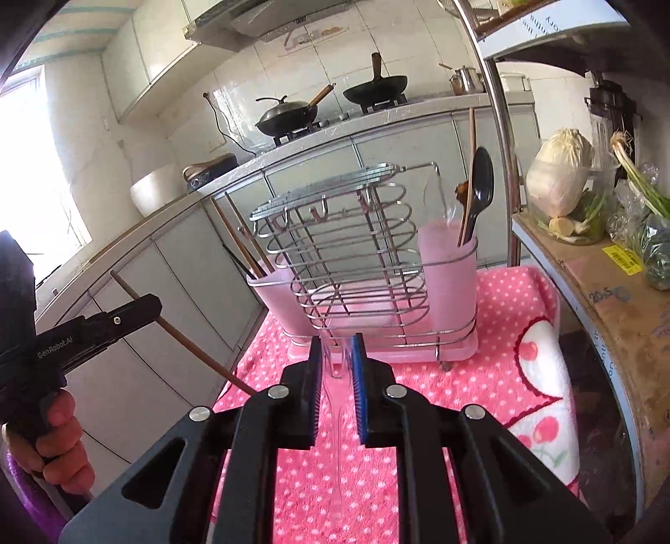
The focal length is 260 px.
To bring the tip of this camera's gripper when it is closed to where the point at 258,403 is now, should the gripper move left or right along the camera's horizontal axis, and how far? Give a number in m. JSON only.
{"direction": "left", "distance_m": 0.025}

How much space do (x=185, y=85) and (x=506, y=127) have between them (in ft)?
6.158

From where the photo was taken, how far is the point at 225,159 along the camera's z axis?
1.127m

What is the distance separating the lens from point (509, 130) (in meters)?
0.375

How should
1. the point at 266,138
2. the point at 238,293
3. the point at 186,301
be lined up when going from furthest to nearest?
the point at 266,138 > the point at 238,293 > the point at 186,301

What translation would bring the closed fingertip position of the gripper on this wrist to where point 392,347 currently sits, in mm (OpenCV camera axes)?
(69, 52, 176)

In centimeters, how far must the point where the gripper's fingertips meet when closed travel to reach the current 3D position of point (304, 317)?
22.1

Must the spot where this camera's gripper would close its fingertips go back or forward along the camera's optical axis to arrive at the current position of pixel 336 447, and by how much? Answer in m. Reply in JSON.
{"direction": "forward", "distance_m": 0.126}

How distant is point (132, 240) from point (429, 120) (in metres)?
1.178

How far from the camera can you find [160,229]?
858mm

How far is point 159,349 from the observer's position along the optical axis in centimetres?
75.9

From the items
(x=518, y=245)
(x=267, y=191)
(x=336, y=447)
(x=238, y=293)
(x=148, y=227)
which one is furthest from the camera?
(x=238, y=293)

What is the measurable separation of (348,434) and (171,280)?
3.082 ft

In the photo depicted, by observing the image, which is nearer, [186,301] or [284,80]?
[186,301]

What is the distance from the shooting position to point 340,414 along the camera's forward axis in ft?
0.959

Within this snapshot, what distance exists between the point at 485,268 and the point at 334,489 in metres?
1.175

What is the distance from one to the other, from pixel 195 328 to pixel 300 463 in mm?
911

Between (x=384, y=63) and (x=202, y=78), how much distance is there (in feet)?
3.947

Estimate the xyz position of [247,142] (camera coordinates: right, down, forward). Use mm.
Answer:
(-581, -875, 1453)

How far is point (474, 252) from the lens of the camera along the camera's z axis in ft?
0.690

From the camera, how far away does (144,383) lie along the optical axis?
0.647 meters

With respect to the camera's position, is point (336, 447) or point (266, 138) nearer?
point (336, 447)

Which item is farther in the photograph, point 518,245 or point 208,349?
point 208,349

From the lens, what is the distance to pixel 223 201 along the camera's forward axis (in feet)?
3.633

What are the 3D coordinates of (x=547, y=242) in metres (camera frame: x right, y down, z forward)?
(0.384, -0.061, 0.346)

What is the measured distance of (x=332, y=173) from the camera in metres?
0.970

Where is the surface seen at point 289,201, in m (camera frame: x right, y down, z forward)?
(-0.043, -0.068, 0.225)
